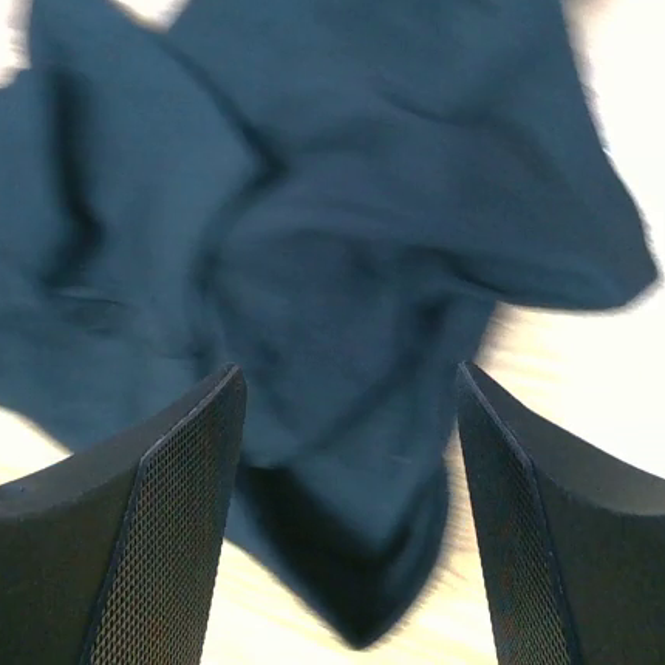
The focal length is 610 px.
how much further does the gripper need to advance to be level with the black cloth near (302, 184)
about 105 millimetres
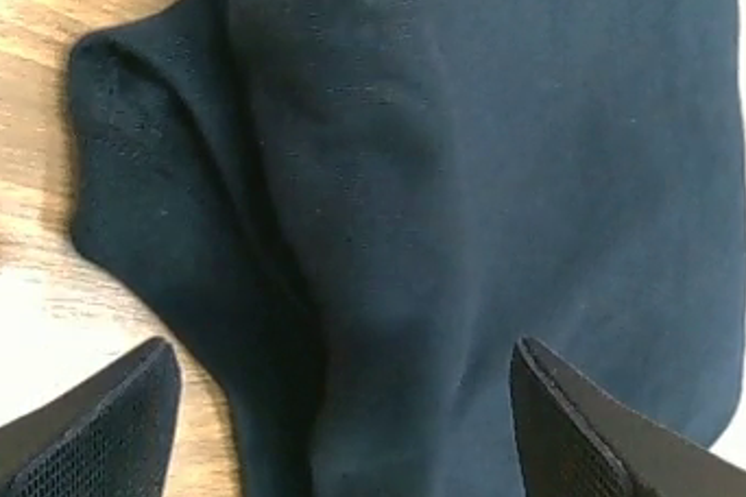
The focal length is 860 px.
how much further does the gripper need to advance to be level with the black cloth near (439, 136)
about 53 millimetres
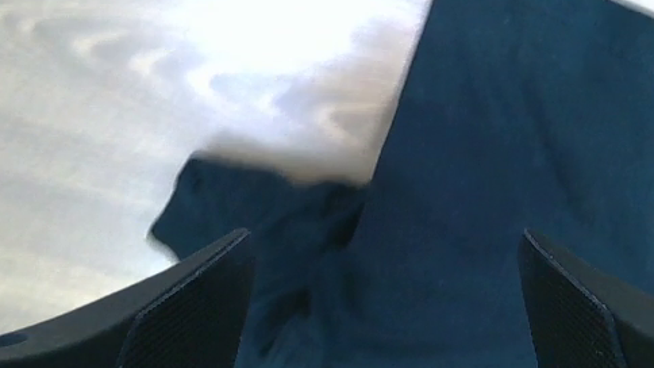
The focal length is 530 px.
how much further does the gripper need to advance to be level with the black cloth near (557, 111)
about 80 millimetres
